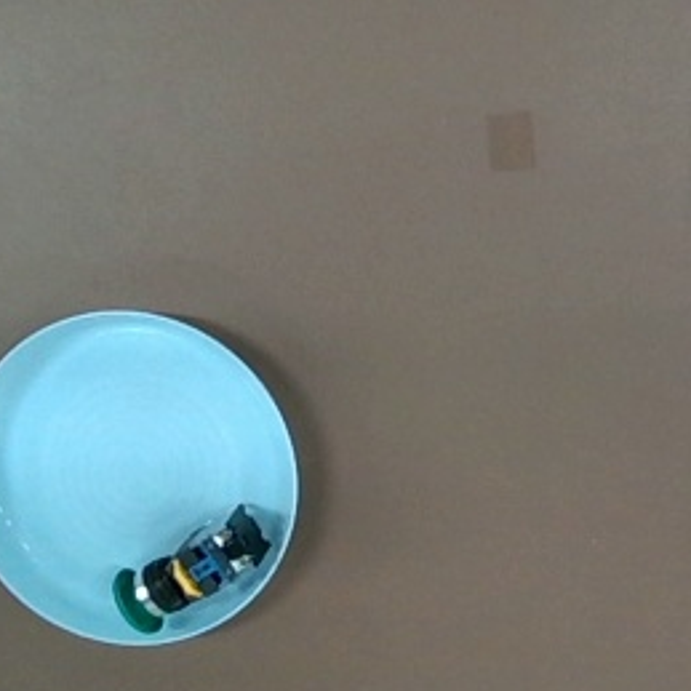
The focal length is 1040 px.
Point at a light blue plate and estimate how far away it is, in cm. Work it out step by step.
Position in the image: (118, 433)
Endpoints: (129, 313), (129, 644)
Size in the image = 644 - 313 = 331 px
True size ~ 18.2 cm
Distance from the camera = focal length * true size / size in the image = 1040 * 18.2 / 331 = 57.2 cm
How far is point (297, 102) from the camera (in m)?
0.54
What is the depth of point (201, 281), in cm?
55.7
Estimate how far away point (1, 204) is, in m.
0.56
